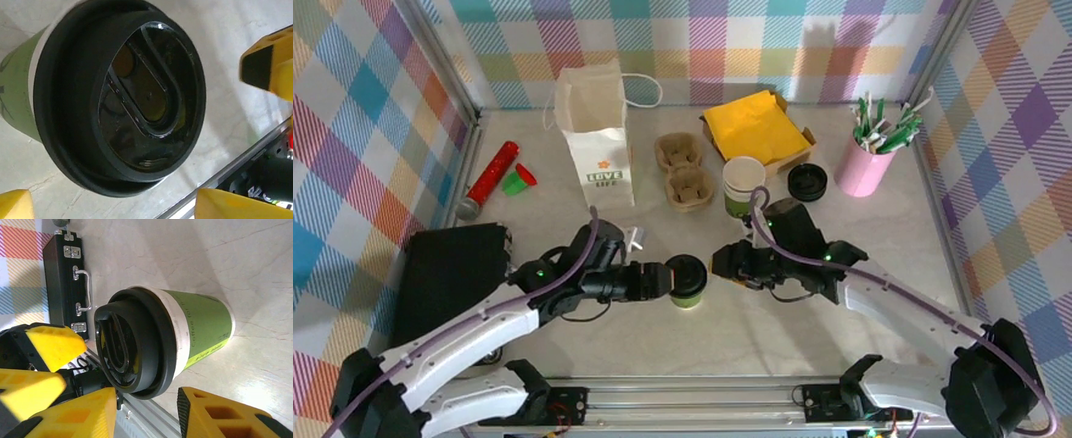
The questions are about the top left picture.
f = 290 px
Question: Give the sideways, vertical and forward/back distances from the fingertips to the black lid seen at (123, 96). (in inches)
Answer: right 0.2, then up 0.9, then forward 1.4

